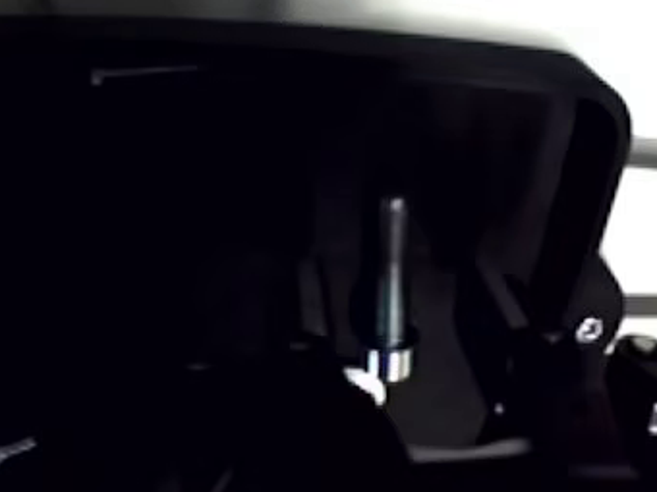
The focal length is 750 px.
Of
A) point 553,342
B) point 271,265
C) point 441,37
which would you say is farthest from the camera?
point 271,265

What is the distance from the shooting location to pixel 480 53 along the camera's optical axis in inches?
6.25

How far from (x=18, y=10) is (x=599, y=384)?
5.57 inches

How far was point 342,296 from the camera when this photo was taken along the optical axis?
0.625 feet

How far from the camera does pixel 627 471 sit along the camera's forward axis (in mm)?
93

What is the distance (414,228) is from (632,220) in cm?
6.6

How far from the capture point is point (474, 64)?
154mm

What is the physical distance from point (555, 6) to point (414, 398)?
0.383 feet

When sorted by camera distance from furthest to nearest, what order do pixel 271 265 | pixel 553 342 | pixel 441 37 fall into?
pixel 271 265 > pixel 441 37 > pixel 553 342

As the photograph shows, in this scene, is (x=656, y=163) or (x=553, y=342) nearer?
(x=553, y=342)

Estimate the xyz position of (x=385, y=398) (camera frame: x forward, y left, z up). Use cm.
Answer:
(21.2, -1.7, -4.4)

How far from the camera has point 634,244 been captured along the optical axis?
0.200m

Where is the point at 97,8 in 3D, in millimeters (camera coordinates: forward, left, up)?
(152, 50, 52)

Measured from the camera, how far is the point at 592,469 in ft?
0.308

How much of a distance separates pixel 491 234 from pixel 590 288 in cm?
3.5

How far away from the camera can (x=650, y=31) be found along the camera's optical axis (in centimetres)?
16.6

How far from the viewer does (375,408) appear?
0.111m

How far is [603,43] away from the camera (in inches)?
6.55

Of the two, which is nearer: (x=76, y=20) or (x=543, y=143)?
(x=76, y=20)

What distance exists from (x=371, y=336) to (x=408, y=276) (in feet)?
0.061

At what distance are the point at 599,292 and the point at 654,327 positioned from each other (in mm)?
38

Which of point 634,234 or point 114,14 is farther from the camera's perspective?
point 634,234

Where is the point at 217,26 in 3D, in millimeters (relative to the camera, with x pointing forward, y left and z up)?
(154, 24, 47)
